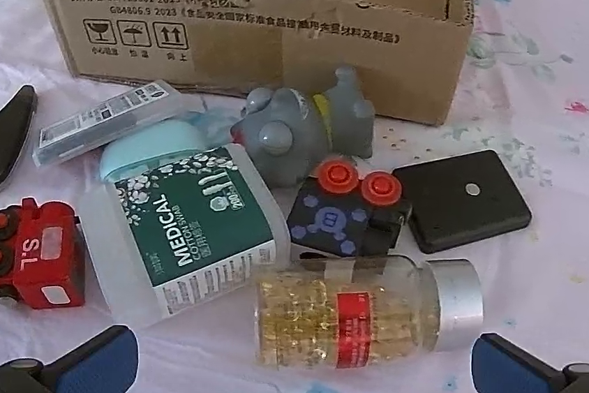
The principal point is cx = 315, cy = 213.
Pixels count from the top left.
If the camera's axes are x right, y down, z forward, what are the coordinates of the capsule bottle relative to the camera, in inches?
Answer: (0.9, 1.4, 7.6)
